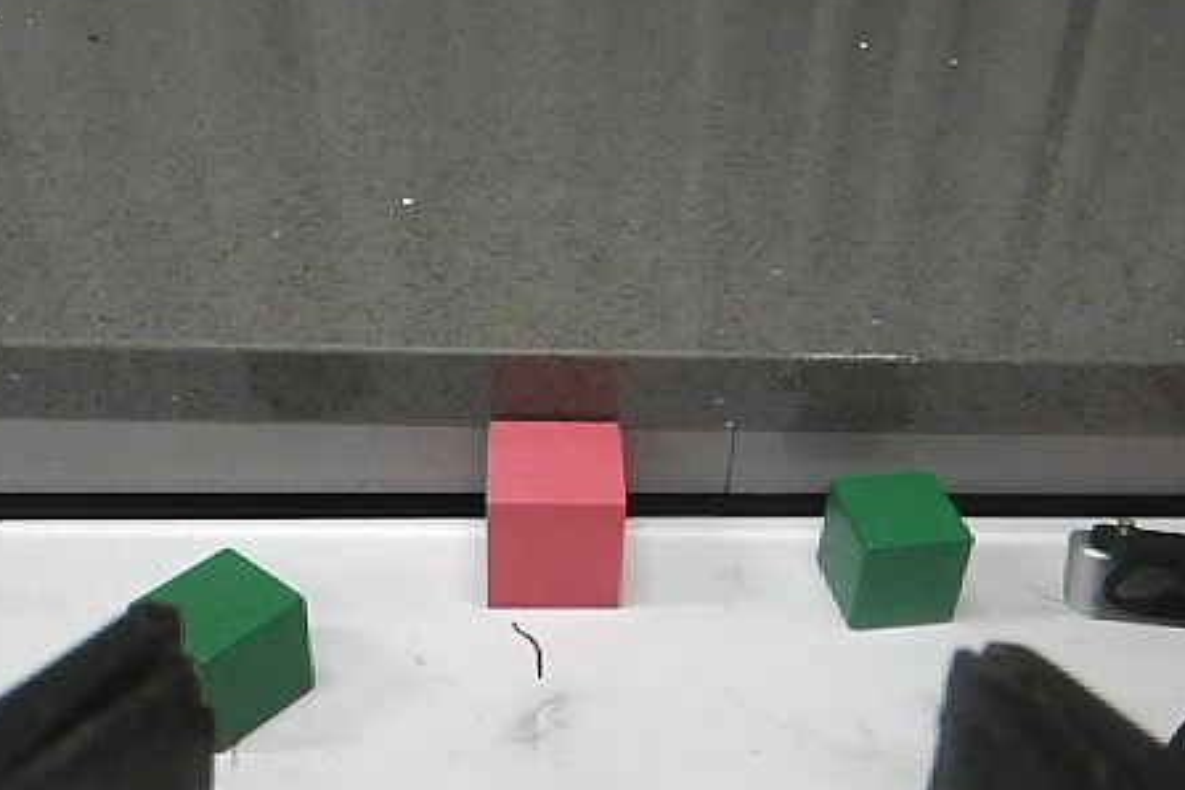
Which side of the green cube @ column 894, row 534 is the pink cube @ column 558, row 473 on in the image, left or right?
Answer: left
Is the width of the pink cube @ column 558, row 473 shorter than 3.4 cm?
Answer: nope
Check this for me: is the green cube @ column 894, row 534 wider than 10 cm?
Answer: nope
